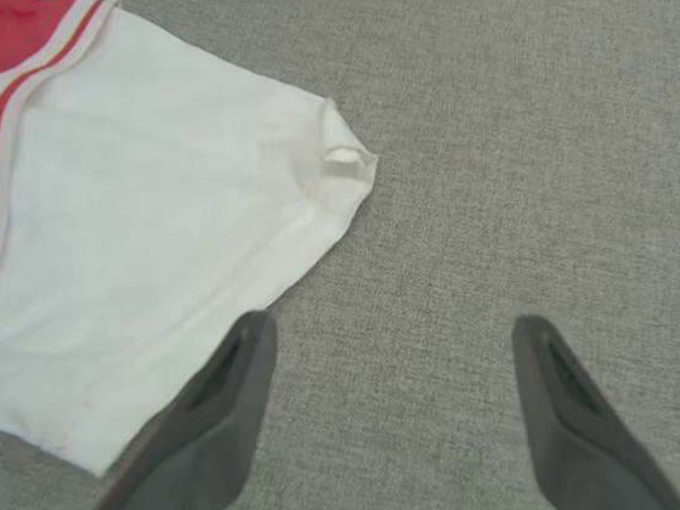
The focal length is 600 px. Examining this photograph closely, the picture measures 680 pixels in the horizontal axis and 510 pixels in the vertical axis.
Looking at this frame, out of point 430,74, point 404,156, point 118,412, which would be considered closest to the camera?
point 118,412

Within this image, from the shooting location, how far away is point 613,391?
0.509ft

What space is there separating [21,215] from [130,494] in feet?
0.438

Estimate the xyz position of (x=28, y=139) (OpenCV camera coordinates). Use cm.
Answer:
(-9.4, -3.5, 18.5)

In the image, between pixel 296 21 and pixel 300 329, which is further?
pixel 296 21

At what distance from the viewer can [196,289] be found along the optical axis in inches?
6.59

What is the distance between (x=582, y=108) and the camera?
0.689 ft

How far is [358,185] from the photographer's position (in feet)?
0.606

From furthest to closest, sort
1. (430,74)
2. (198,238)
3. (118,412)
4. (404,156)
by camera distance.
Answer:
(430,74) → (404,156) → (198,238) → (118,412)

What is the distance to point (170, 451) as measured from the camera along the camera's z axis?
2.88 inches

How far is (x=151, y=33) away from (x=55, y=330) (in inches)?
4.44

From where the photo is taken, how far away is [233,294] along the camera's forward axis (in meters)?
0.166

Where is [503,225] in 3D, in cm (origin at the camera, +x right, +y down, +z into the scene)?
(5.1, -0.9, 18.3)

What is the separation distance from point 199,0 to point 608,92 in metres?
0.163

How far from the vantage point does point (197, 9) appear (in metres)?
0.242

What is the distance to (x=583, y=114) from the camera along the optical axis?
8.19 inches

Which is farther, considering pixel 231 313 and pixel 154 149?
pixel 154 149

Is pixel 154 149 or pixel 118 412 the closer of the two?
pixel 118 412

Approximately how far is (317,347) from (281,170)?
5.8 centimetres

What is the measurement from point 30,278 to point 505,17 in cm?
19.6

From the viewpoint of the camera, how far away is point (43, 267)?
169mm

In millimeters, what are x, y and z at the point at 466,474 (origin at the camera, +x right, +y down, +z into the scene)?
(32, 55, 145)

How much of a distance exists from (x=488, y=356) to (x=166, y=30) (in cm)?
17.2
